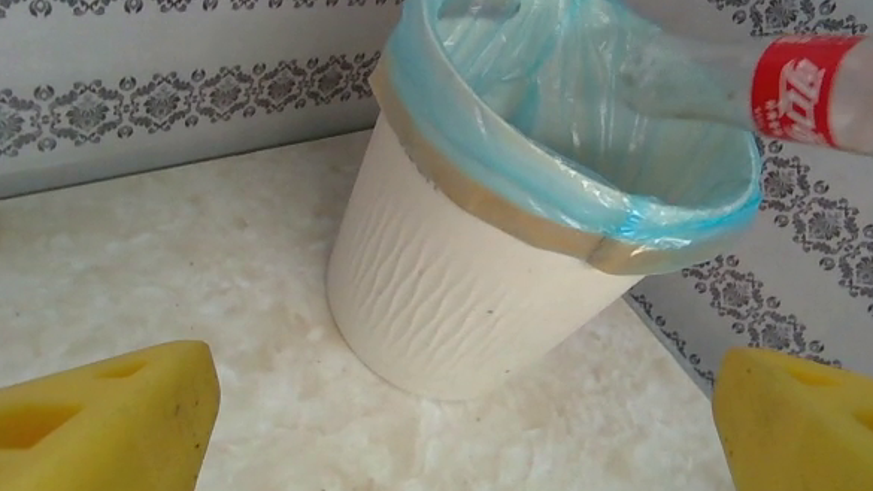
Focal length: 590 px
**Question:** Imagine arms parked at each side of the frame. Which arm, right or left, would need to stretch more to reach the bottle at x=854, y=94?
**Answer:** left

**Question:** If a perception system reported the bottle at x=854, y=94's side relative to the gripper in the camera view with left and right swapped by a bug, which side would it report, right or left?
**Answer:** left

